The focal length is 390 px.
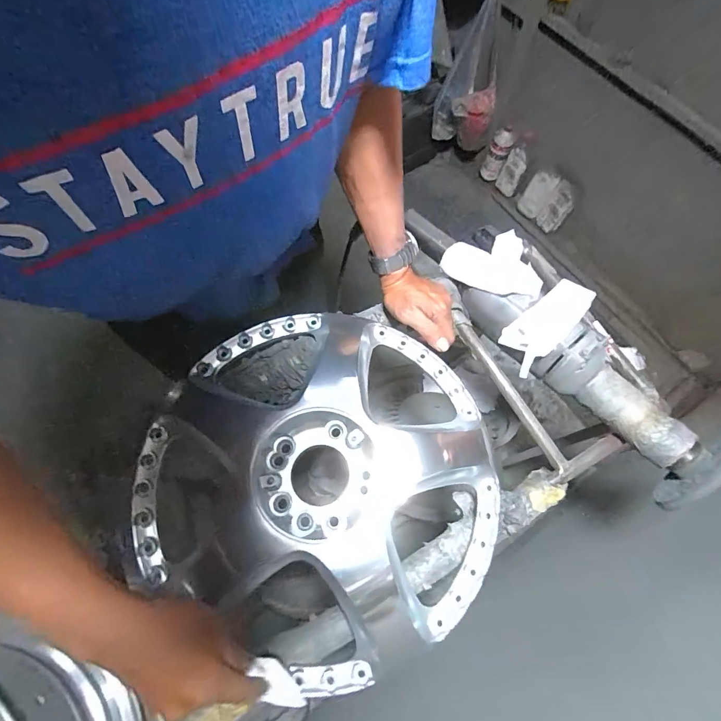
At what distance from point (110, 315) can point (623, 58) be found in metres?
1.356

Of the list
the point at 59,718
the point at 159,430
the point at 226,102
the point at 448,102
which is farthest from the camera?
the point at 448,102

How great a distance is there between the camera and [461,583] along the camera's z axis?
440 mm

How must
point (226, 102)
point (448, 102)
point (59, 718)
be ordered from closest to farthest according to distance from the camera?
point (226, 102) < point (59, 718) < point (448, 102)

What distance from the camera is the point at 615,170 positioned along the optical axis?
126.1 centimetres

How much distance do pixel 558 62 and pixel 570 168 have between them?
310mm

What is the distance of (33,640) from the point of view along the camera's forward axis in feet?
1.981

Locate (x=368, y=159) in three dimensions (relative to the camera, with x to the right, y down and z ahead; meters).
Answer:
(0.009, -0.218, 0.431)

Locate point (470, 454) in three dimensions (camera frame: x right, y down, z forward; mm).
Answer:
(150, 129, 524)

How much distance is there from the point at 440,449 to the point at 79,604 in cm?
40.7

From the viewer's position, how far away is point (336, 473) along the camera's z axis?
2.828 feet

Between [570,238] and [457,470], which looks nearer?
[457,470]

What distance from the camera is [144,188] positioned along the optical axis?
24.3 centimetres

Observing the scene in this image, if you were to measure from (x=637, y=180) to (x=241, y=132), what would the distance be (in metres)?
1.420

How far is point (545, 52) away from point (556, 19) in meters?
0.080

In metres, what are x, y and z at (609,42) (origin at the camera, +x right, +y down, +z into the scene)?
(0.650, -0.825, 1.027)

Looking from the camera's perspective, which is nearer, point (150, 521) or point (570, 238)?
point (150, 521)

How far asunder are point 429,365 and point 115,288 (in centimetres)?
37.1

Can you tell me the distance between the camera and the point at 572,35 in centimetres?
107.5

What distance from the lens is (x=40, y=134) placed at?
190 millimetres

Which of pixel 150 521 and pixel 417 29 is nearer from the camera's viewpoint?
pixel 417 29

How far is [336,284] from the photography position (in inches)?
31.54

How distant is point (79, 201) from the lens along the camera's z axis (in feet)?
0.746
